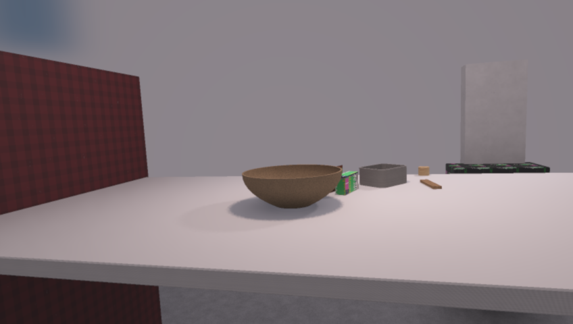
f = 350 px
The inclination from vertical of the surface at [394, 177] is 0°.
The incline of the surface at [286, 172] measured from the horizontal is 69°.
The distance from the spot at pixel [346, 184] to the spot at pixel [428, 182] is 0.247 meters.
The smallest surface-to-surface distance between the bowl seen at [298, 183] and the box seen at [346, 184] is 0.029 meters.
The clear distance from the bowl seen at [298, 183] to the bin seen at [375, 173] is 0.164 meters.
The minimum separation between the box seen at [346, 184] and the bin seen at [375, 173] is 0.046 meters.
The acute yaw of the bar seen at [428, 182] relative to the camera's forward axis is 4°.
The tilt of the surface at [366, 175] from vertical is 0°.
